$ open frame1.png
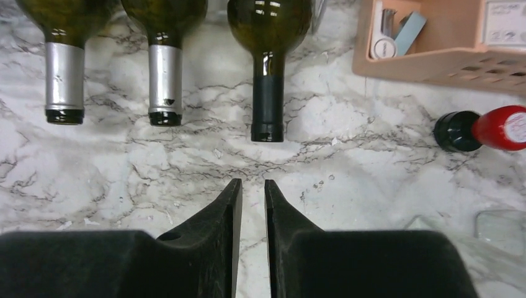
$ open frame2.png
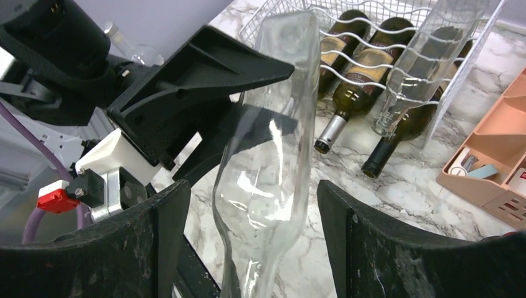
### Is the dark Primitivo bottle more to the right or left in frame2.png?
Right

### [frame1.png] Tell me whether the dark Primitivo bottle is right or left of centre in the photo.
Left

